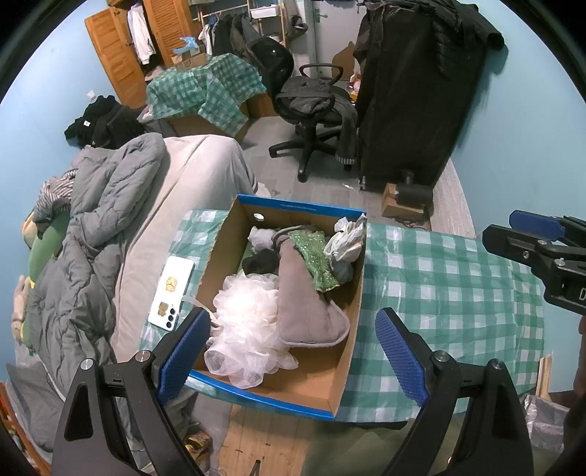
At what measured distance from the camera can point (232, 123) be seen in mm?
1385

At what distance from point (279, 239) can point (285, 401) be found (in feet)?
0.851

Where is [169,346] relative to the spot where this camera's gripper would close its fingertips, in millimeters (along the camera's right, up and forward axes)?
(-50, -6, -55)

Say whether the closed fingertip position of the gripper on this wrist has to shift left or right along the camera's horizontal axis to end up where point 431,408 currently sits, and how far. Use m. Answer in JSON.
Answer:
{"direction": "right", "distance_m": 0.043}

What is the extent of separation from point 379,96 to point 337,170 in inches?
28.38

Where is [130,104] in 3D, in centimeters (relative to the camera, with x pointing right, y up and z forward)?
(-165.9, 146.7, 151.4)

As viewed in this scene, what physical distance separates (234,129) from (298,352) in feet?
5.070

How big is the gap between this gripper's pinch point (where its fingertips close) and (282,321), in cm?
16.7

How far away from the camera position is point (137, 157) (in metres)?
0.815

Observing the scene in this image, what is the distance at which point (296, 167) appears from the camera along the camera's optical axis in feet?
4.970

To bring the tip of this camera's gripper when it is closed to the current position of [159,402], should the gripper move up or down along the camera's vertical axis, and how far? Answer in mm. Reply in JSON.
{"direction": "down", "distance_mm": 18}

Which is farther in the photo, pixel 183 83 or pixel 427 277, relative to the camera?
pixel 183 83

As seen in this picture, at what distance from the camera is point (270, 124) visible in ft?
5.944

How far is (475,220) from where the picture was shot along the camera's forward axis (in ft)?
2.331

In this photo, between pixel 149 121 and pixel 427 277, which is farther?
pixel 149 121

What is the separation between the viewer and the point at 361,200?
4.382 ft

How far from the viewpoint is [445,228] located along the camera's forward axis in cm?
98.6

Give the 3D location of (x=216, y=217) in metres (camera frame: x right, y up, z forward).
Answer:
(-0.176, 0.068, 0.502)

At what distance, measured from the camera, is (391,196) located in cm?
120.2

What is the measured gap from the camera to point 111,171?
0.775 meters

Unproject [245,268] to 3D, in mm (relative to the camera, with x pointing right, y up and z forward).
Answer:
(-70, -33, 332)

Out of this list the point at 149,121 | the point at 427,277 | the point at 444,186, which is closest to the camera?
the point at 427,277

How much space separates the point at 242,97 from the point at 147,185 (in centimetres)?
116.2

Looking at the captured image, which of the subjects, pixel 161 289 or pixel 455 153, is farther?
pixel 455 153

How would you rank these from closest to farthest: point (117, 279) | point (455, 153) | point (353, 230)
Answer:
point (353, 230) → point (117, 279) → point (455, 153)

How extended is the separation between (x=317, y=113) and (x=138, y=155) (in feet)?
3.004

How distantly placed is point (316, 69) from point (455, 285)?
2.777 m
